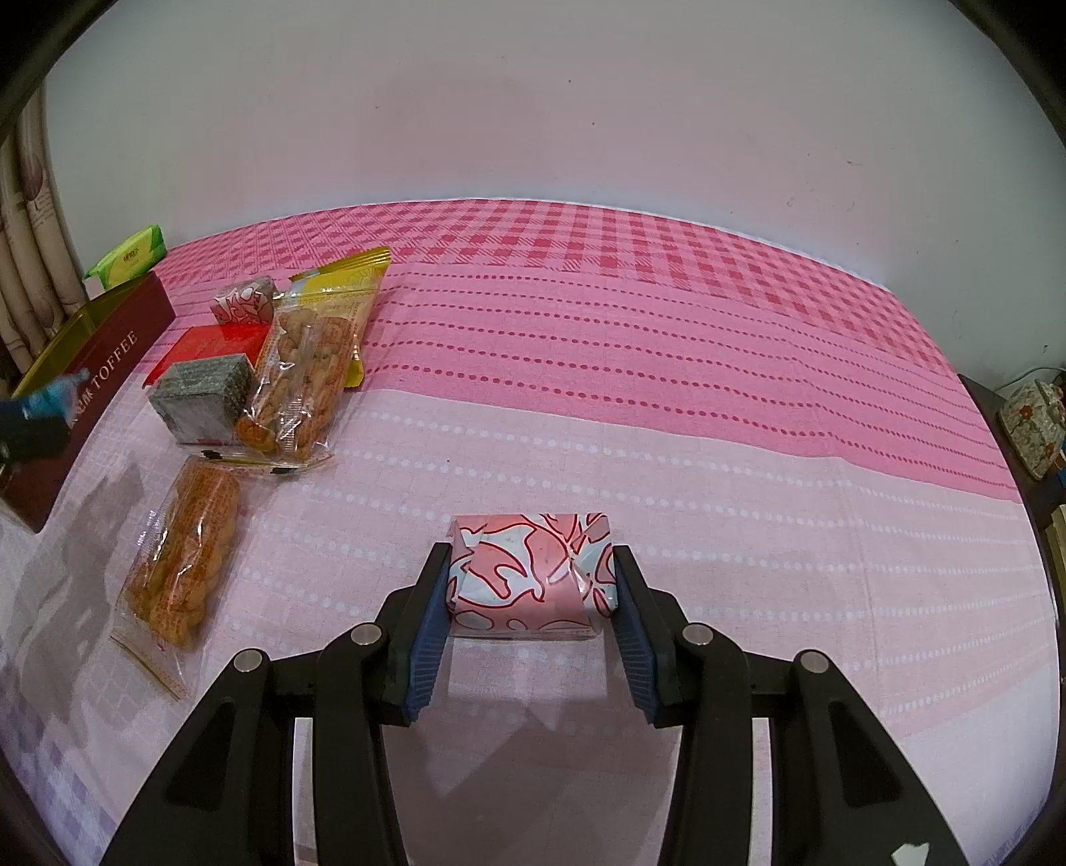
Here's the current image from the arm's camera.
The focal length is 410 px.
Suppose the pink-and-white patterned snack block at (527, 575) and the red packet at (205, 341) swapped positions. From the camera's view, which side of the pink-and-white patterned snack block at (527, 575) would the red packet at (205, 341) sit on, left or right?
right

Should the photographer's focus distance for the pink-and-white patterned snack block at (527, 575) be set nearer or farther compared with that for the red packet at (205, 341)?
nearer

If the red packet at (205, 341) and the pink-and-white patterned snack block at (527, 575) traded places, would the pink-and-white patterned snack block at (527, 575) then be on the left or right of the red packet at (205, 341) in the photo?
left

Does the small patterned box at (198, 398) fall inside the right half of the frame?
no

